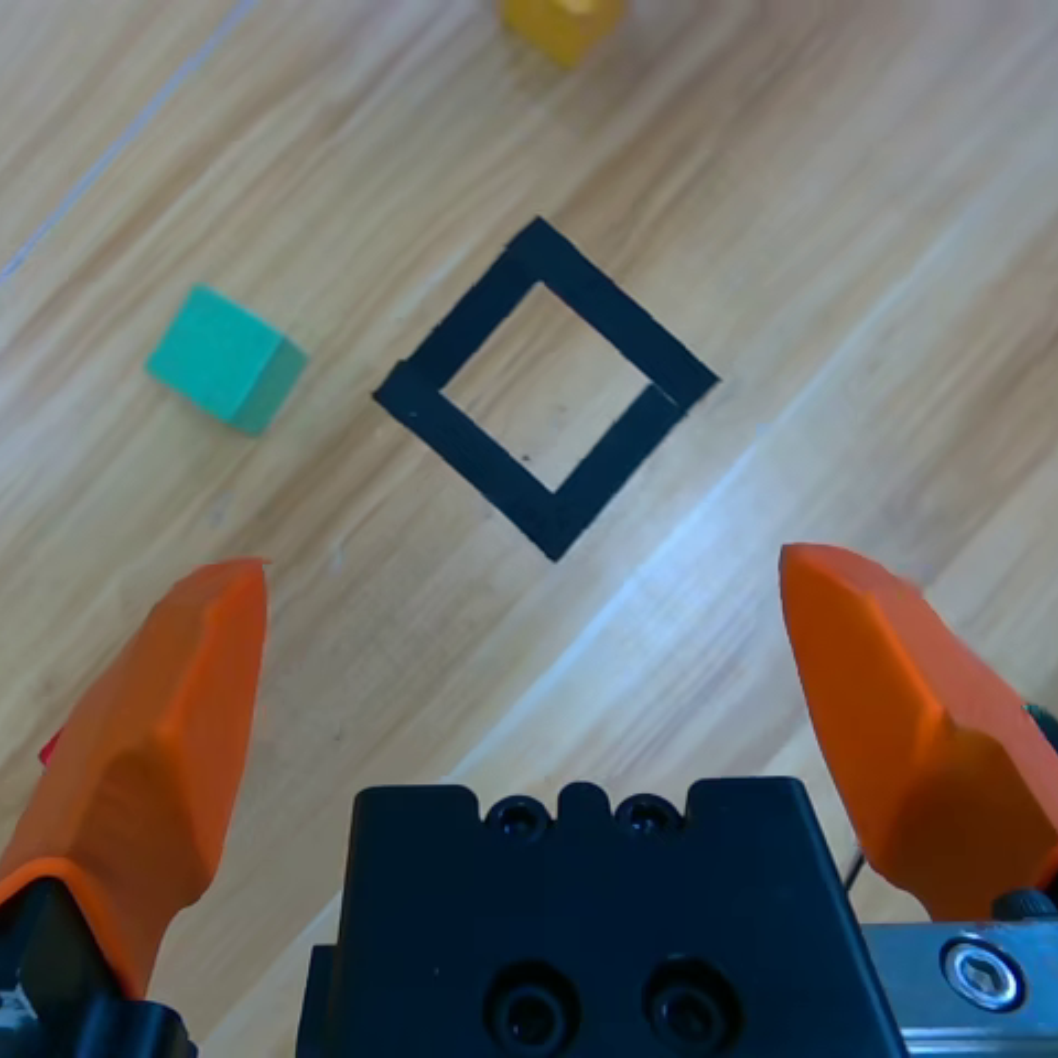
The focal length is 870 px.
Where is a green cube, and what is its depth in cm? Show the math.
Pixel: (225, 358)
Opposite edges: (170, 325), (284, 397)
Size in the image = √((284 - 170)² + (397 - 325)²) = 135 px
Real size ≈ 5.1 cm
Distance = focal length × real size / size in the image = 870 × 5.1 / 135 = 32.9 cm
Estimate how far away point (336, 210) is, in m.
0.364
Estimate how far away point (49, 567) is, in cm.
36.6
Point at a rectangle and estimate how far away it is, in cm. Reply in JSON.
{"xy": [627, 305], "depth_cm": 35.8}
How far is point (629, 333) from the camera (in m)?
0.358
